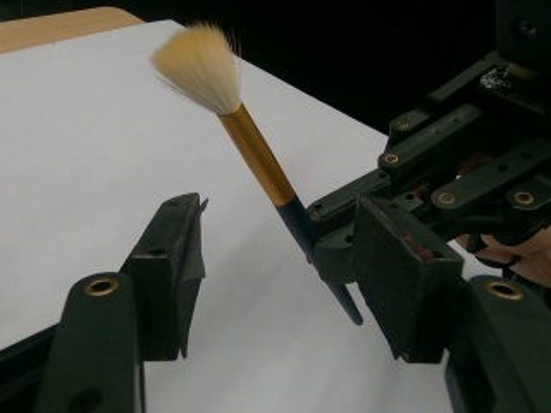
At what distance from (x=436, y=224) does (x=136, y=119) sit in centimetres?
28.6

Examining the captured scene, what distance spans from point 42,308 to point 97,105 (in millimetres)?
208

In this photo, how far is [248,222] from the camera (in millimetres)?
290

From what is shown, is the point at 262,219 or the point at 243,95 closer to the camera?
the point at 262,219

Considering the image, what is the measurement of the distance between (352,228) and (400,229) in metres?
0.052

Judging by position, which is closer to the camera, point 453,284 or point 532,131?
point 453,284

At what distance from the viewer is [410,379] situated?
0.243 m

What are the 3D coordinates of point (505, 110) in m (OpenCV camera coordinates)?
(0.089, -0.037, 0.153)

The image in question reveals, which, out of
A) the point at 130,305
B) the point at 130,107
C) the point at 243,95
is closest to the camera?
the point at 130,305

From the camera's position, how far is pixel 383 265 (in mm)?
84

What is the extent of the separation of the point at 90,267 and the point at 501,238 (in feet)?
0.682

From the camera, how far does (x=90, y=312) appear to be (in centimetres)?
6.0

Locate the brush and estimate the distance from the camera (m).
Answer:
[255,155], 0.093 m

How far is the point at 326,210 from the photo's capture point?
0.137 m

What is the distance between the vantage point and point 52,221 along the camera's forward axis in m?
0.230

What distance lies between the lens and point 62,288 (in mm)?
202

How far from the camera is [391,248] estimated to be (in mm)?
81

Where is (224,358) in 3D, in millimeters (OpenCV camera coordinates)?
(-29, 86, 208)
